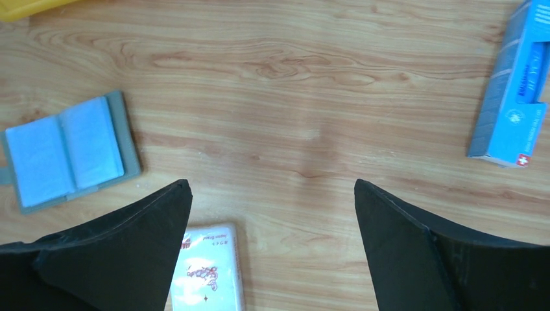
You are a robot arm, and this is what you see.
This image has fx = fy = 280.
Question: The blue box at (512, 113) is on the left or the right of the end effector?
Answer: Relative to the gripper, the blue box at (512, 113) is on the right.

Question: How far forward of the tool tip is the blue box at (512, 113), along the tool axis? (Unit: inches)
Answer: Measured along the approach axis, the fingertips are short of the blue box at (512, 113) by 4 in.

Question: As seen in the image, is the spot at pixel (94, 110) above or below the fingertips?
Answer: The spot at pixel (94, 110) appears above the fingertips in the image.

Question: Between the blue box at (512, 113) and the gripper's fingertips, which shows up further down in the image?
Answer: In the image, the gripper's fingertips appear further down.

